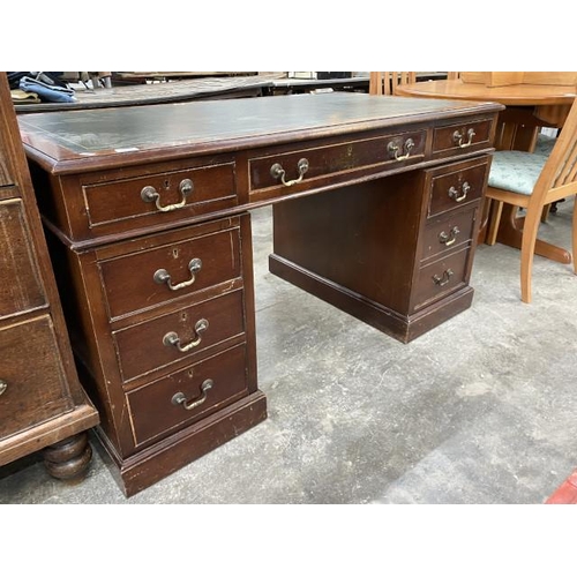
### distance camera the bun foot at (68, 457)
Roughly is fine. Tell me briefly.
Around 1.9 metres.

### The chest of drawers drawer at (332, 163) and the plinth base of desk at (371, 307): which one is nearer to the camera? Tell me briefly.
The chest of drawers drawer, by the look of it.

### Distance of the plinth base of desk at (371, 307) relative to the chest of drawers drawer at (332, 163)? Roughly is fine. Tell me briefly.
Around 0.8 metres, point to point.

